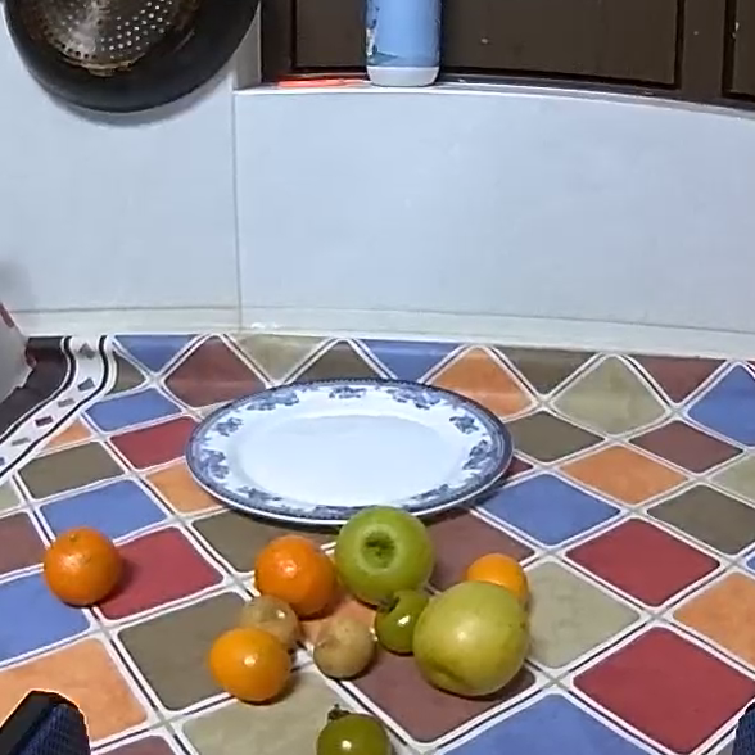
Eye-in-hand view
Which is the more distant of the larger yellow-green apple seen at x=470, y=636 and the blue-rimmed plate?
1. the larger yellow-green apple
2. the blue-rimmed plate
2. the blue-rimmed plate
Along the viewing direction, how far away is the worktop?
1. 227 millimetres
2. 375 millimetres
2. 375 millimetres
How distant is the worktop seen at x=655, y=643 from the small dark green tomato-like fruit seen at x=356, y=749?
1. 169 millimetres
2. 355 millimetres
1. 169 millimetres
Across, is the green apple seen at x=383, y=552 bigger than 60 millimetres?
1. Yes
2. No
2. No
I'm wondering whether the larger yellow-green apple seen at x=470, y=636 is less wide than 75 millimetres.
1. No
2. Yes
2. Yes
